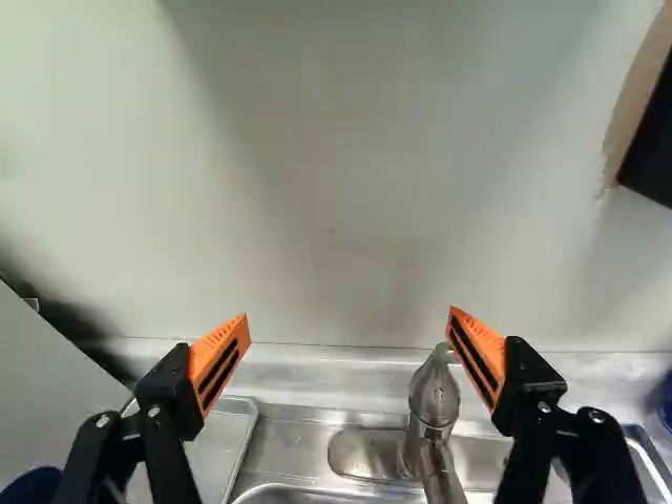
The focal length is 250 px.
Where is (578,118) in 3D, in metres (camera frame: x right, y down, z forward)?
(0.174, -0.109, 0.182)

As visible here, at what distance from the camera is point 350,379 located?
1.293 feet

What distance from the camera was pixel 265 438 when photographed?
385mm

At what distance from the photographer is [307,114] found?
7.90 inches

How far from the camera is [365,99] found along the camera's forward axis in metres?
0.19

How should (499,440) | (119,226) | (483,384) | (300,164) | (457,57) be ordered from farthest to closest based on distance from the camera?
(499,440) → (119,226) → (300,164) → (457,57) → (483,384)

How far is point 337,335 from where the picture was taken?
14.79 inches

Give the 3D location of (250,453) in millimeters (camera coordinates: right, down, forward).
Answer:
(-141, 282, 371)

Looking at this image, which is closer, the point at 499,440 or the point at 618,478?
the point at 618,478

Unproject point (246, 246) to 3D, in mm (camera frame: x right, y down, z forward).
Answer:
(-115, -19, 291)

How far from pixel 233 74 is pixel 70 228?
0.30 meters

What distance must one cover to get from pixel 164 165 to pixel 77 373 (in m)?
0.34

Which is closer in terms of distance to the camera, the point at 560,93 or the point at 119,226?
the point at 560,93

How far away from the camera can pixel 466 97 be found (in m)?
0.18

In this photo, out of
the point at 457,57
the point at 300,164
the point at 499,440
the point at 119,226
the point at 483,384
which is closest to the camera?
the point at 483,384

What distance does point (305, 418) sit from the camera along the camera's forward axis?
0.40 m

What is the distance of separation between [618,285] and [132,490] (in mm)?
732

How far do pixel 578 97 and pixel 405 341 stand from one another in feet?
1.03

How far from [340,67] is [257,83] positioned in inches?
2.56

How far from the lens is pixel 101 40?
0.598 ft

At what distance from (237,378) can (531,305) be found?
1.477ft

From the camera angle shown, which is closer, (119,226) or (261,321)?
(119,226)

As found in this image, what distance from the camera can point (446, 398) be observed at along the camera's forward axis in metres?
0.23
